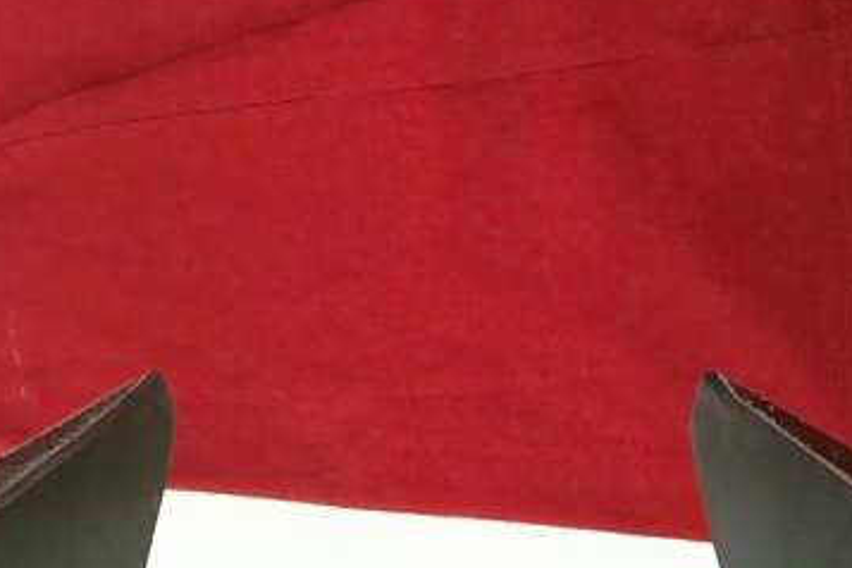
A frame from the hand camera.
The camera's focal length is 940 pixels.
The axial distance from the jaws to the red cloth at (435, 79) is 0.130 m.
